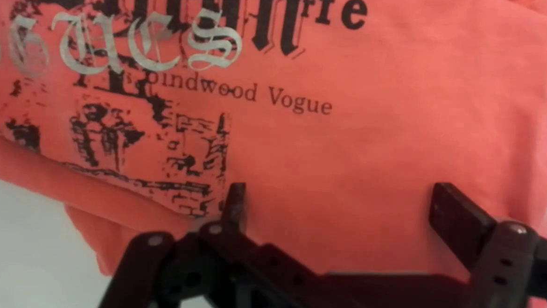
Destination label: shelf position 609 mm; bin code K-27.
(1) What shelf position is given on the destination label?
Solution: 609 mm
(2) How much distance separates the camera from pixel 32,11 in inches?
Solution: Pixel 32,11 sits about 5.4 inches away.
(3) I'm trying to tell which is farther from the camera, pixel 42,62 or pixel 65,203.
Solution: Pixel 65,203 is deeper.
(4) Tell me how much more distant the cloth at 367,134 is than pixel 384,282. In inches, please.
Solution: The gap is 2.4 inches.
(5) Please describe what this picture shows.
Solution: The picture shows a reddish-orange printed fabric lying on a pale surface, with the black jaws of a gripper at the lower edge.
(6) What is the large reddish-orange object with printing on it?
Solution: A piece of printed fabric
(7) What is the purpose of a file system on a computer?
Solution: A file system organises how data is stored on and retrieved from a storage device.
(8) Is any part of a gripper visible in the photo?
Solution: Yes, it is.
